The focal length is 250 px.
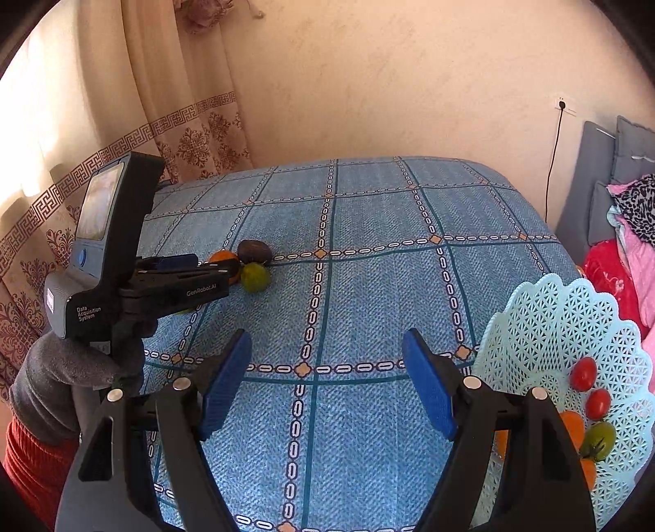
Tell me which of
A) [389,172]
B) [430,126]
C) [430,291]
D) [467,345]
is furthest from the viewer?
[430,126]

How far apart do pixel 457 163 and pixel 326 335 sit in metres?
0.41

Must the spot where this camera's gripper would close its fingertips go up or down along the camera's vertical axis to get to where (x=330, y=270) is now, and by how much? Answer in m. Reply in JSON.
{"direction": "up", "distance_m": 0.034}

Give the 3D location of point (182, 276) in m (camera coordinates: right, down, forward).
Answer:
(-0.094, 0.005, 0.147)

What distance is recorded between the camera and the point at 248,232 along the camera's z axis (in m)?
0.32

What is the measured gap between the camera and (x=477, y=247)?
0.785ft

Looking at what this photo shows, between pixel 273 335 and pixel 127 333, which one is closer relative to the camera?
pixel 127 333

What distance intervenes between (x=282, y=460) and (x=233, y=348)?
0.11m

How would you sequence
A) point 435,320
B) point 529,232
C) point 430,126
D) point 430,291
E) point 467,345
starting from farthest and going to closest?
point 430,126 > point 529,232 > point 430,291 > point 435,320 > point 467,345

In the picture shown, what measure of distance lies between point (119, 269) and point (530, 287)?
263mm

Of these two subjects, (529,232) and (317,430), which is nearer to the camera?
(317,430)

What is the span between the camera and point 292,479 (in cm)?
12.4

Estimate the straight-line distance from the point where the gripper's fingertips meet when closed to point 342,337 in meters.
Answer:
0.08

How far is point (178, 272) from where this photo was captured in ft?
0.49

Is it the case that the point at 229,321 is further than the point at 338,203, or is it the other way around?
the point at 338,203

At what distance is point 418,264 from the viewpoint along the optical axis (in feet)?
0.78

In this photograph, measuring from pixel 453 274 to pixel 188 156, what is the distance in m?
0.82

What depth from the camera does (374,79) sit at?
776 millimetres

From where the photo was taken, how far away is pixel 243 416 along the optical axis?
0.16 m

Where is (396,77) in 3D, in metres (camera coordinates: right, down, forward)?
(0.283, -0.756, 0.754)

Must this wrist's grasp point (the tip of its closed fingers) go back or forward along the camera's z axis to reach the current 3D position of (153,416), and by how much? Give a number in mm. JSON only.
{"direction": "back", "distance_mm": 71}

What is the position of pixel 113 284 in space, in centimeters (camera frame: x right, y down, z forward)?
(-11.9, 0.9, 10.4)

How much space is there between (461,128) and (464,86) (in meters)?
0.20

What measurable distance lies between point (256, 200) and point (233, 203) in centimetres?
4.2

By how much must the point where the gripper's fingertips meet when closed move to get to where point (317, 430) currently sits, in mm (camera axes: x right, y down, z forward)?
(-6, 77, 20)

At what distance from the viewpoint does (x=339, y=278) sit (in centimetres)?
24.5

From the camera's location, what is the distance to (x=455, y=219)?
26.9cm
